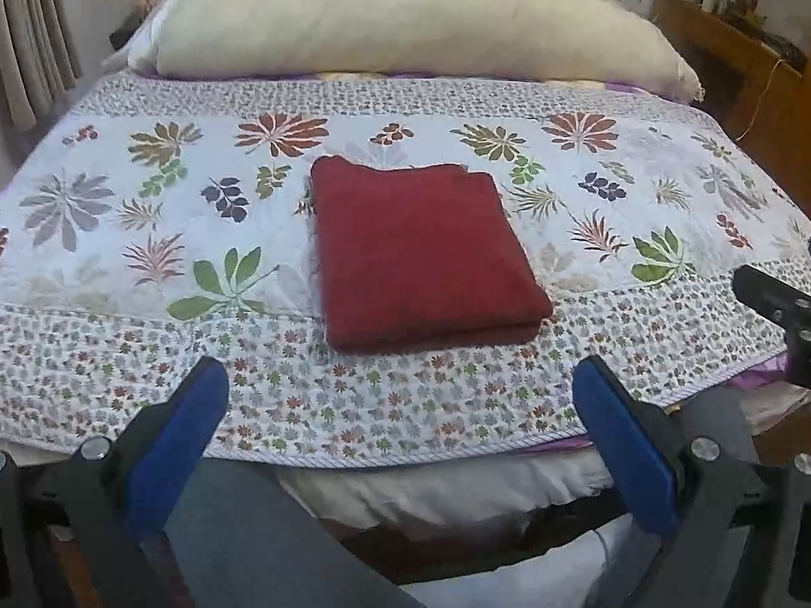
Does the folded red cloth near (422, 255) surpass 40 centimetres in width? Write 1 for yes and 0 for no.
0

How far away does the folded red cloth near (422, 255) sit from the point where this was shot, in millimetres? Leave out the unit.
440

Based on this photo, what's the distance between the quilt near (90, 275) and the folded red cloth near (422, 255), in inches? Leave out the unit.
15.5

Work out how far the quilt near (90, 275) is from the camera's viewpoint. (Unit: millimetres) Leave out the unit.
398

